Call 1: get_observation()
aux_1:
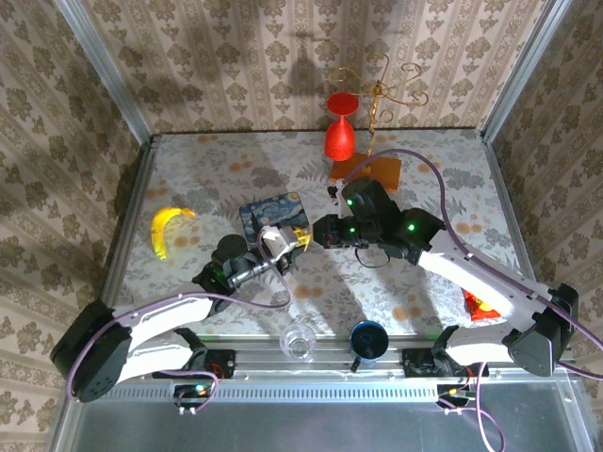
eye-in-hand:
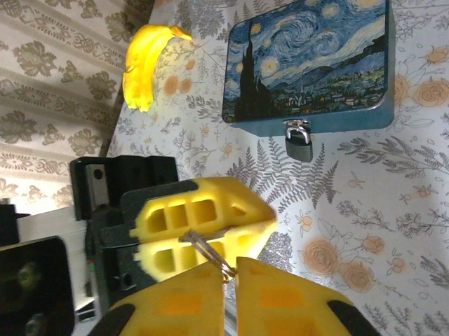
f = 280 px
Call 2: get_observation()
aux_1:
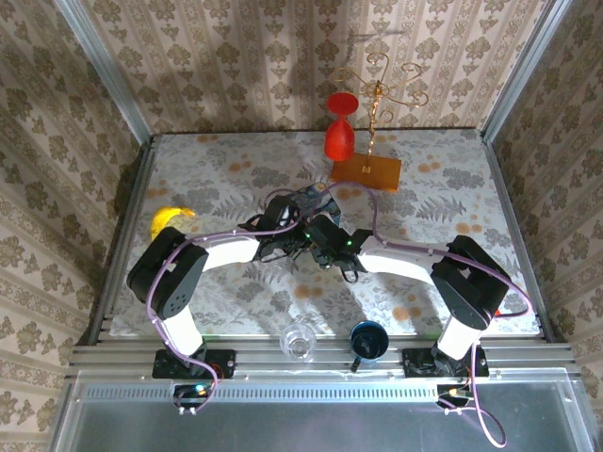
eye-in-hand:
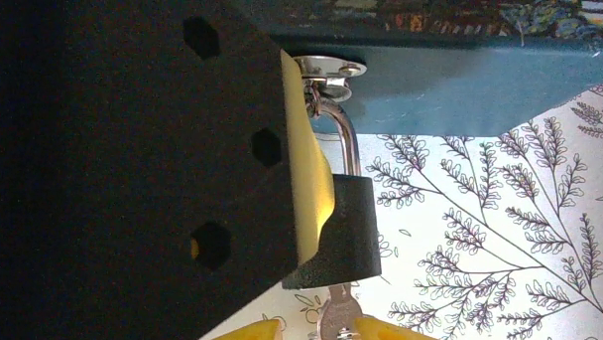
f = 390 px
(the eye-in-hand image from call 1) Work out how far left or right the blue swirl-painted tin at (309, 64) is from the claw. Right: 0.082 meters
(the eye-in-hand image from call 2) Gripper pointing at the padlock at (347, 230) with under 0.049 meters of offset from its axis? Yes
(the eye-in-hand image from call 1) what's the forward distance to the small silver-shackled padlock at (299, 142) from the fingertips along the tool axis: 0.228 meters
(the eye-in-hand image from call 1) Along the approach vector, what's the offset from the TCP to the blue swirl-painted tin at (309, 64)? 0.217 meters
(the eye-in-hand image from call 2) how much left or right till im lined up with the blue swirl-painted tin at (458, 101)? Right: 0.041 meters
